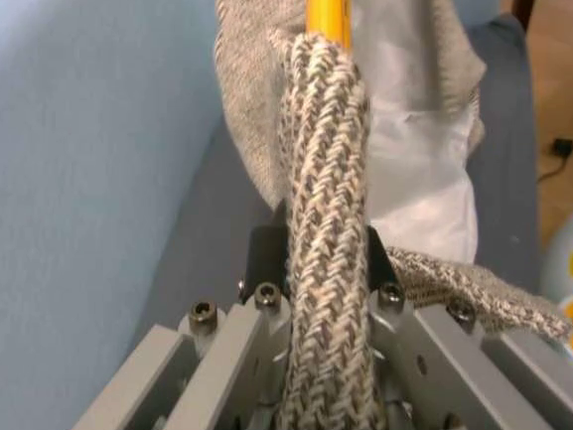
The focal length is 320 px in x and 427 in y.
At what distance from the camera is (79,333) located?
1.613 feet

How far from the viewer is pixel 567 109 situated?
1.020 metres

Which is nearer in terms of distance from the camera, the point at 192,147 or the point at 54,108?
the point at 54,108

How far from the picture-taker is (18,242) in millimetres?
417

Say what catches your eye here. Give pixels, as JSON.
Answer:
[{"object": "garment", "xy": [328, 182]}, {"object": "hanger", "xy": [328, 5]}]

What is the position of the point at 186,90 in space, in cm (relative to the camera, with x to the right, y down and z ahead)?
(-21.9, -20.2, 69.5)

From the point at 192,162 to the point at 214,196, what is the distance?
114 millimetres

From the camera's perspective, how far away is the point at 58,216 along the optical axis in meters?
0.463

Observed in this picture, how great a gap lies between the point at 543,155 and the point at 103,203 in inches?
45.89

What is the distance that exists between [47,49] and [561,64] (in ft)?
4.701

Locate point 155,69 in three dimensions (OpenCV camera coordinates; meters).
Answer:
(-0.256, -0.213, 0.619)

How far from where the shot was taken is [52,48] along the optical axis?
46.7cm

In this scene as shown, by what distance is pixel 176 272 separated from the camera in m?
0.588

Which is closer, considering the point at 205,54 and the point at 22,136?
the point at 22,136

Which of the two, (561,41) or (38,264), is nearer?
(38,264)

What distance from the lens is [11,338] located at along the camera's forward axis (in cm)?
40.9

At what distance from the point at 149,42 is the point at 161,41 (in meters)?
0.028

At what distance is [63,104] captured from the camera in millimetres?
474
